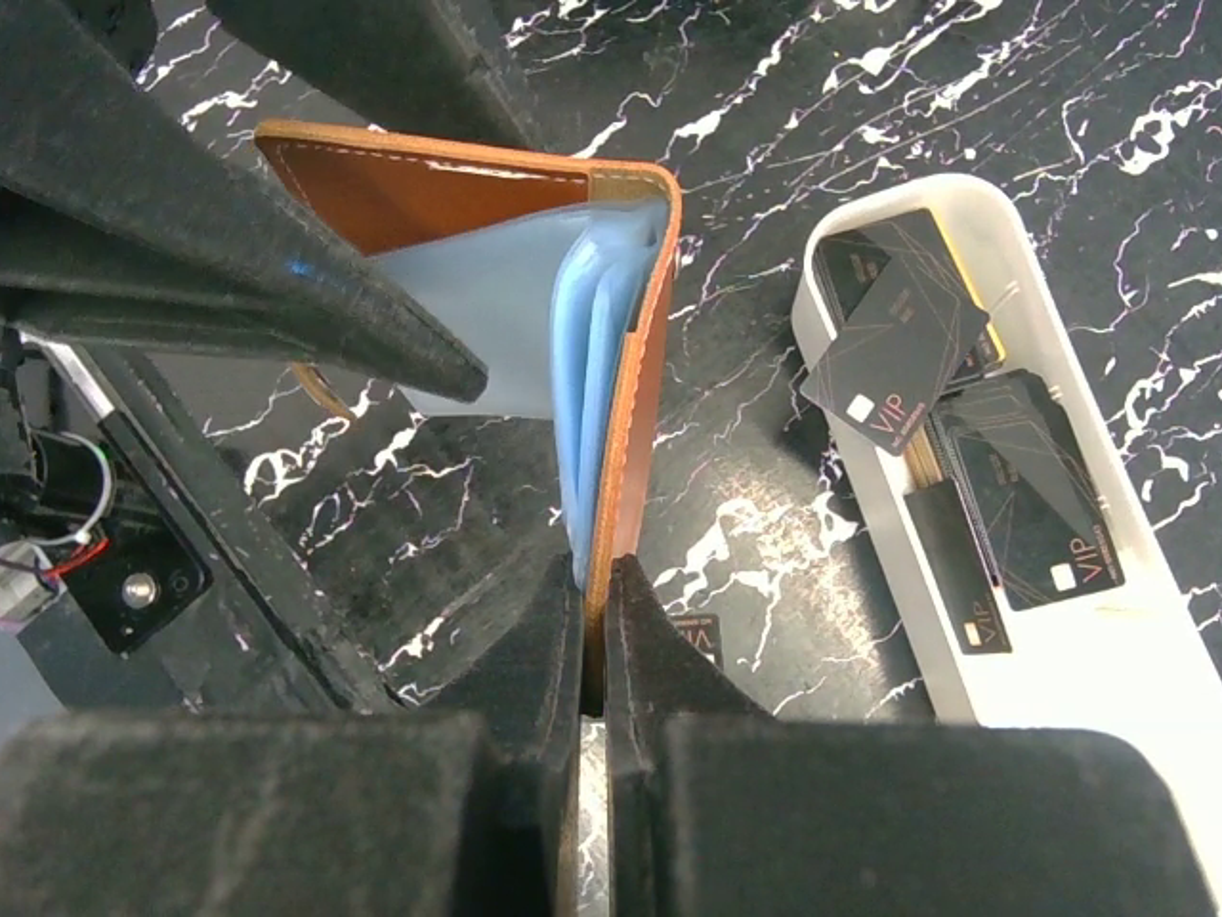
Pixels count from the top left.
**Question:** Estimate the physical length of the thin credit card at (x=1001, y=428) from the picture. Roughly is fine.
**Answer:** 11 centimeters

**Question:** will need to grip the thin credit card at (x=1001, y=428), how wide is it
Roughly is fine.
**Answer:** 6 centimeters

**Question:** depth of the thin credit card at (x=1001, y=428)
Roughly is fine.
**Answer:** 39 centimeters

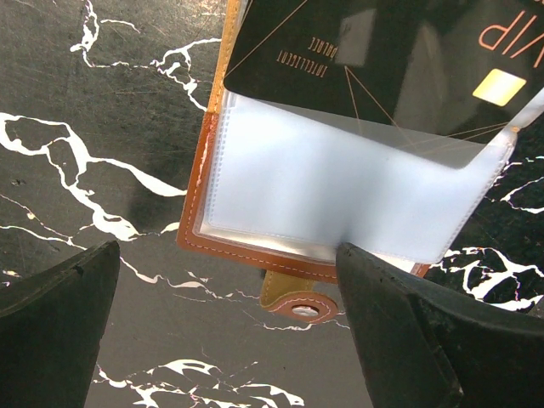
**Question:** Estimate the physical length of the snap-tab strap from the picture. Roughly is fine.
**Answer:** 3 centimeters

**Question:** depth of the snap-tab strap
Roughly is fine.
**Answer:** 15 centimeters

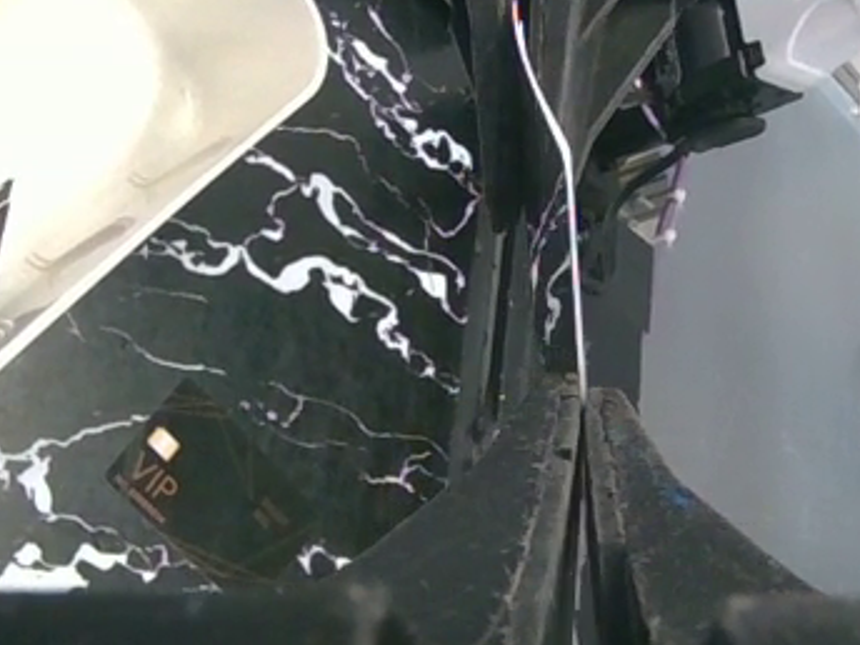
**Question:** Estimate the physical length of the black credit card at (x=196, y=476) from the picture. Roughly is fine.
**Answer:** 8 centimeters

**Question:** depth of the black credit card at (x=196, y=476)
Roughly is fine.
**Answer:** 41 centimeters

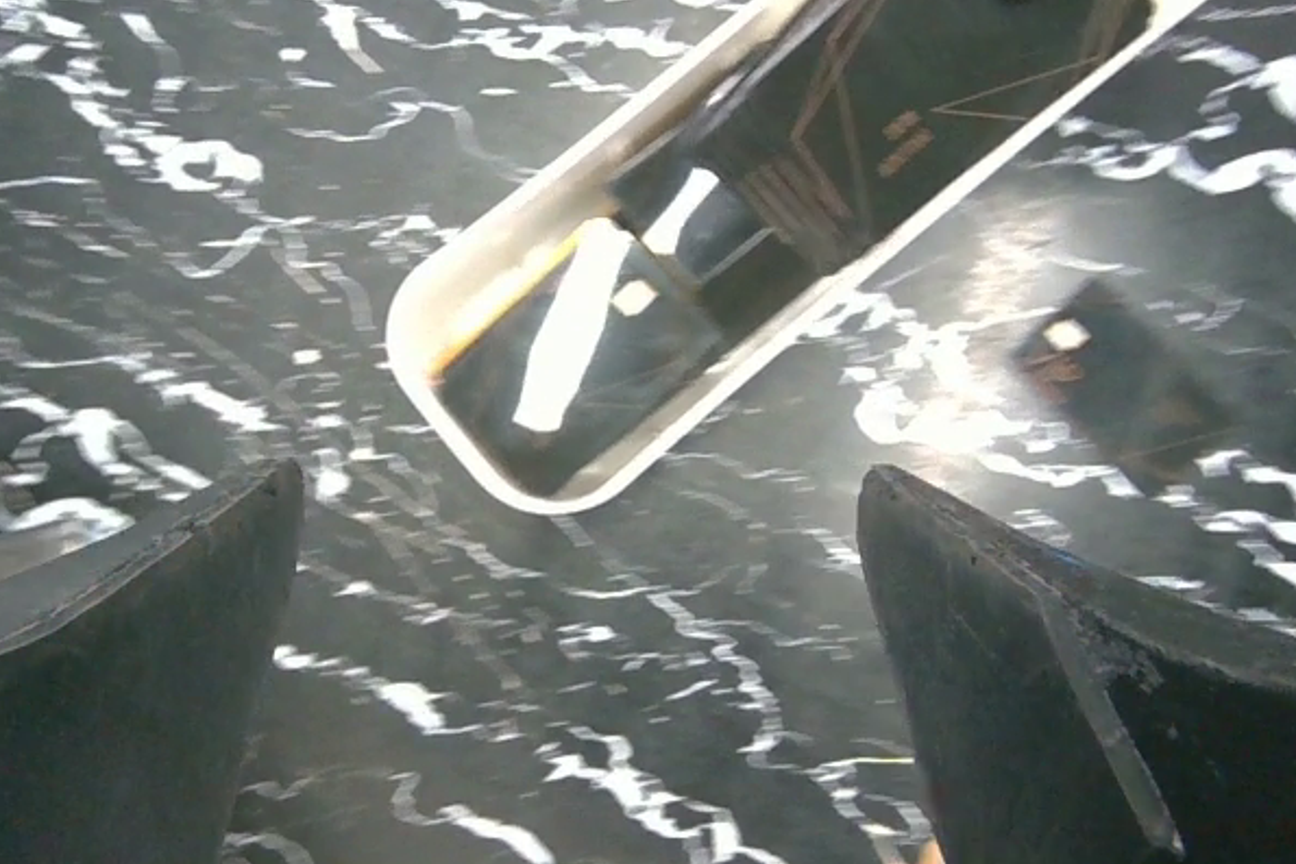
**Question:** Estimate the physical length of the dark card at (x=1109, y=375) from the picture. Roughly is fine.
**Answer:** 8 centimeters

**Question:** depth of the dark card at (x=1109, y=375)
Roughly is fine.
**Answer:** 39 centimeters

